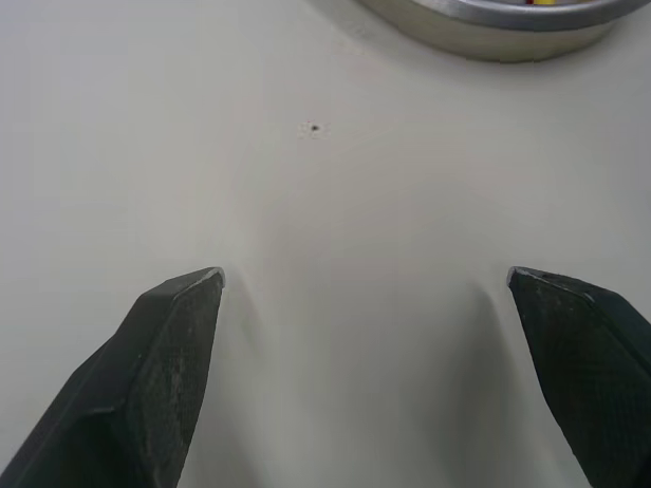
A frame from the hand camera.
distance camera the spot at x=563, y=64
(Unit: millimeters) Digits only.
137
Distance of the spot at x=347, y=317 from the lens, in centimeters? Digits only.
10.6
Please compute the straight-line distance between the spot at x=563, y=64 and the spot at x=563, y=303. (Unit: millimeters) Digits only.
99
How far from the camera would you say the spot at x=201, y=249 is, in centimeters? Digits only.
11.2
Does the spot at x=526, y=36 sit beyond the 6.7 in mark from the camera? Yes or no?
no
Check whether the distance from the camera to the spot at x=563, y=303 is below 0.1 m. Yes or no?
yes
